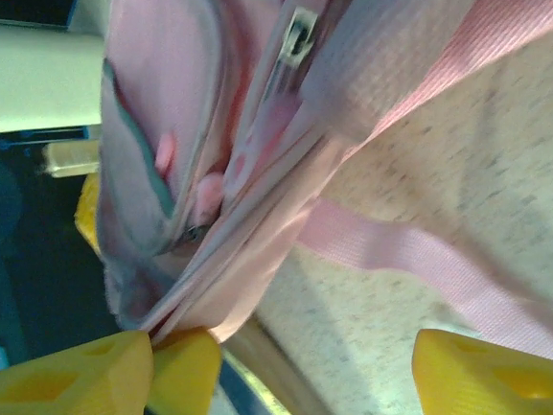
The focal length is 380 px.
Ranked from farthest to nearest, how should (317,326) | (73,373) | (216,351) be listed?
(317,326), (216,351), (73,373)

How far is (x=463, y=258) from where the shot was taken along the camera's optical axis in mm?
173

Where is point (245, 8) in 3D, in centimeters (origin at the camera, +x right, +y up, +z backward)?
(-1.3, 8.4, -15.8)

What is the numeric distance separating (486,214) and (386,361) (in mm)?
111

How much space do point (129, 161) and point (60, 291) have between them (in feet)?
1.93

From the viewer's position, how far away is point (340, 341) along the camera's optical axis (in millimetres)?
252

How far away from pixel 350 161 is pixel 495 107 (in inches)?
3.21

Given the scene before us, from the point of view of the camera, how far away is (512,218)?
0.506 feet

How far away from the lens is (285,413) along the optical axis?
28.9cm

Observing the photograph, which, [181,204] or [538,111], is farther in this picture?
[181,204]

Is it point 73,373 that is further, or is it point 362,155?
point 362,155

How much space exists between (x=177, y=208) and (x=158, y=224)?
2.5cm

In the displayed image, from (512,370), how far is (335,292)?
17.8 centimetres

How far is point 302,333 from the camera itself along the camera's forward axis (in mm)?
284

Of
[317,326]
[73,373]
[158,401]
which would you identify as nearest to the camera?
[73,373]

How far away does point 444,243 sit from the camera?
0.18 m

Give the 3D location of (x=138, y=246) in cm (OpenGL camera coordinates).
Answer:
(-8.3, -2.4, -22.4)

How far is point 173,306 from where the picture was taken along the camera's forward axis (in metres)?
0.14

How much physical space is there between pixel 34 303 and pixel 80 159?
30.8 centimetres

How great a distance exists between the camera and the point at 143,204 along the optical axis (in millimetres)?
215

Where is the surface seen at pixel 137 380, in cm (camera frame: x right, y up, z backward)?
(-3.2, -4.0, -8.6)

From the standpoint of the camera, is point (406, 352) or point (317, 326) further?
point (317, 326)

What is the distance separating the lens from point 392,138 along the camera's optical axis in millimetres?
192
